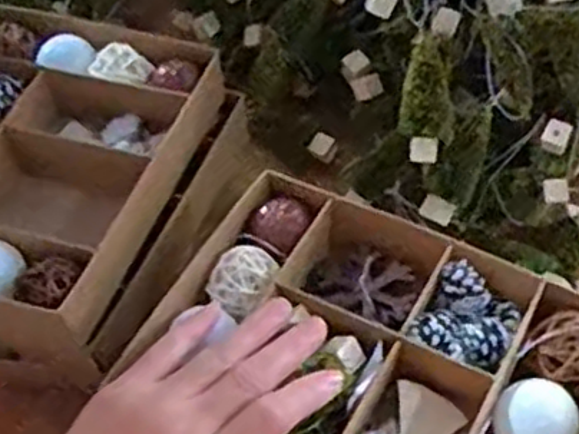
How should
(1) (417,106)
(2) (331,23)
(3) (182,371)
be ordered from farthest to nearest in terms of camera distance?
(2) (331,23) → (1) (417,106) → (3) (182,371)

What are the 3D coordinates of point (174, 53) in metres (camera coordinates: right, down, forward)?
(-0.071, -0.101, 0.560)

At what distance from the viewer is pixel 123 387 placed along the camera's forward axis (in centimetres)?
39.4

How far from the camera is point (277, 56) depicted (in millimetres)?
658

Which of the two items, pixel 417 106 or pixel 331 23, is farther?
pixel 331 23

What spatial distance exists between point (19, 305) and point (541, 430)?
0.263 m

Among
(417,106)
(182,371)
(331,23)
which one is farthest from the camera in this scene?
(331,23)

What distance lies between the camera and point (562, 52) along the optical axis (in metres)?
0.553

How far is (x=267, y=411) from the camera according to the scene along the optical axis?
0.384m

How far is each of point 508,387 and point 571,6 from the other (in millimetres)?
254

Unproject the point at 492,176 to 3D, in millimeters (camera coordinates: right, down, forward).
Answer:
(132, -26, 581)

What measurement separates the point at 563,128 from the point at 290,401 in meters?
0.272

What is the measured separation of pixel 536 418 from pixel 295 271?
0.144 metres

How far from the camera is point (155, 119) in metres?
0.559

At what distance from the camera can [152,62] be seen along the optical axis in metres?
0.564

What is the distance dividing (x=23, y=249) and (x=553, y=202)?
330mm

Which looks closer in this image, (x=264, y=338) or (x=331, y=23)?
(x=264, y=338)

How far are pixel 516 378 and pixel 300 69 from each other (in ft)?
1.046

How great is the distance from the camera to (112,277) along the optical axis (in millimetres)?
491

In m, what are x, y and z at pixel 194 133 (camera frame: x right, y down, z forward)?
(-0.057, -0.050, 0.542)

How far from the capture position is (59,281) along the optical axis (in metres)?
0.463

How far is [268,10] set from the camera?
25.47 inches

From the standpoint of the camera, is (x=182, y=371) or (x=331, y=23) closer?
(x=182, y=371)
